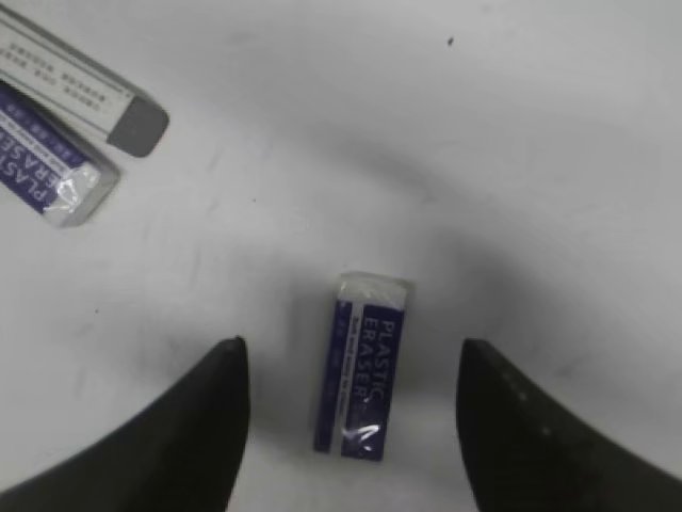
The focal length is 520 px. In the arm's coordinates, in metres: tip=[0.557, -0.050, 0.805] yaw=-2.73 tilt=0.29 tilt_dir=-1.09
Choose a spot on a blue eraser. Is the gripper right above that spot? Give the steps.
Blue eraser: pixel (362, 366)
Going straight down, the gripper lands at: (353, 360)
Gap right in the image ≈ 0.003 m
Gap up in the image ≈ -0.001 m
Image right, in the arm's axes = (cos(yaw), sin(yaw)) = (cos(-2.73), sin(-2.73)) = (-0.916, -0.400)
Image up, in the arm's axes = (-sin(yaw), cos(yaw)) = (0.400, -0.916)
Move = gap right × image right + gap up × image up = 0.003 × (-0.916, -0.400) + (-0.001) × (0.400, -0.916) = (-0.003, 0.000) m
Target = tip + move = (0.557, -0.050) + (-0.003, 0.000) = (0.554, -0.050) m
Length of the move = √((-0.003)² + 0.000²) = 0.003 m
Lined up (within 0.02 m)? 0.003 < 0.02, so yes
